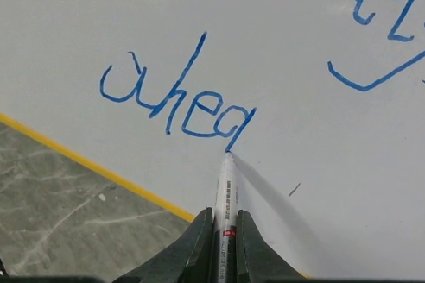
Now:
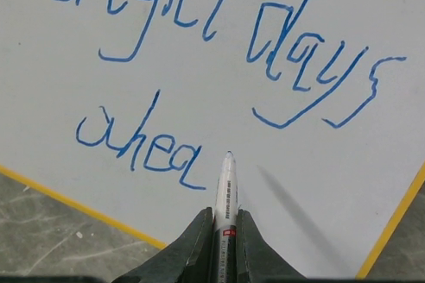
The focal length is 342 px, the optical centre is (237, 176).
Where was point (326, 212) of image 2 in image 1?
[409, 201]
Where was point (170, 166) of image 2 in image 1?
[215, 132]
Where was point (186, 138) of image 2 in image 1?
[237, 97]
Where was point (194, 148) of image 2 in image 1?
[247, 111]
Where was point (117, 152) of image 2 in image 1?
[149, 110]
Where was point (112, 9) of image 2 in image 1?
out of view
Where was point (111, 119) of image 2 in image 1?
[142, 69]
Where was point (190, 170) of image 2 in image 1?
[240, 137]
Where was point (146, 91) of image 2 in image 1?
[188, 34]
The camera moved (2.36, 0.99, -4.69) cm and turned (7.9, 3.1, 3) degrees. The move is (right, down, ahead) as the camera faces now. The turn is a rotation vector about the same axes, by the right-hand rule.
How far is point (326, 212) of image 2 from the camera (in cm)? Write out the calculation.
Match in image 1: (409, 201)
Lens distortion: small
Without the rotation = (409, 201) rotated by (-7.9, -3.1, -3) degrees = (391, 239)
Parallax in x = 391 - 326 = 65 px
Pixels from centre = 391 - 237 = 154 px
Depth = (focal length * move right - pixels from centre * move ahead) / parallax = (342 * 2.36 - 154 * (-4.69)) / 65 = (807.12 - (-722.26)) / 65 = 1529.38 / 65 = 23.5 cm
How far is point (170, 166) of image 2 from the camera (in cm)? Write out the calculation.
Match in image 1: (215, 132)
Lens distortion: small
Without the rotation = (215, 132) rotated by (-7.9, -3.1, -3) degrees = (196, 181)
Parallax in x = 196 - 170 = 26 px
Pixels from centre = 196 - 237 = -41 px
Depth = (focal length * move right - pixels from centre * move ahead) / parallax = (342 * 2.36 - (-41) * (-4.69)) / 26 = (807.12 - 192.29) / 26 = 614.83 / 26 = 23.6 cm
